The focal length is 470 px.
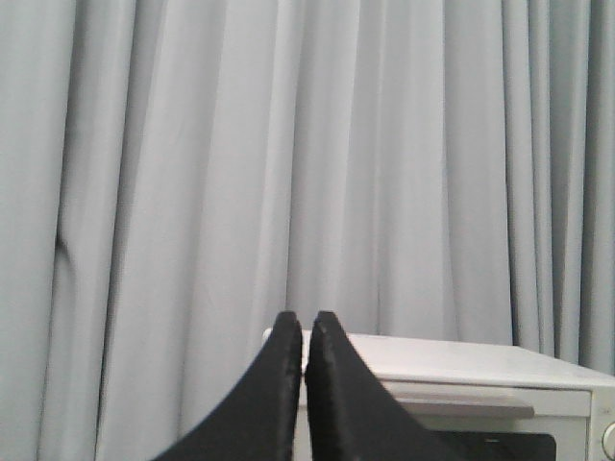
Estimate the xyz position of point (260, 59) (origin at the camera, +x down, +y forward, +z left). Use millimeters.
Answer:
(-245, 763, 76)

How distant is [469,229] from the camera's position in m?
0.822

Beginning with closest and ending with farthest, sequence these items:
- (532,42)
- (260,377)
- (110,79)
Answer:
(260,377) → (110,79) → (532,42)

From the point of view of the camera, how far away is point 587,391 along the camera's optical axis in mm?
448

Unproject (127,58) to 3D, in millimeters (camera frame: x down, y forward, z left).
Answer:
(-229, 712, 269)

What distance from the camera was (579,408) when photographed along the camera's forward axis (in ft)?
1.459

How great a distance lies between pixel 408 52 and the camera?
807 millimetres

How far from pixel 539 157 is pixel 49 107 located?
0.790 meters

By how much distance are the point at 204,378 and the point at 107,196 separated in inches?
11.80

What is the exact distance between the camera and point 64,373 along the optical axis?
0.650m

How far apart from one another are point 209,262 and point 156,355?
0.490 feet

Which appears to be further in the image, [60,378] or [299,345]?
[60,378]

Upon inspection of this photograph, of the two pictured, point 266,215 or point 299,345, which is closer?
point 299,345

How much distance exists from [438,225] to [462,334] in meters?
0.200

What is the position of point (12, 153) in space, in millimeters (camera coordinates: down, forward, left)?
(-81, 668, 412)

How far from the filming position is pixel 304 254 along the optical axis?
2.478ft

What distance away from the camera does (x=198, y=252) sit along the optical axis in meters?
0.721

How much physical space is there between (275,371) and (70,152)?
708 mm

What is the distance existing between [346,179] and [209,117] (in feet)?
0.786

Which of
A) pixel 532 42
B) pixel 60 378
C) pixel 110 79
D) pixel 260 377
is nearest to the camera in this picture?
pixel 260 377

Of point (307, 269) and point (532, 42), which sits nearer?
point (307, 269)

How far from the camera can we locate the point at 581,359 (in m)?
0.836

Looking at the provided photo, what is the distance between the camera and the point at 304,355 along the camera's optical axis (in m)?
0.326
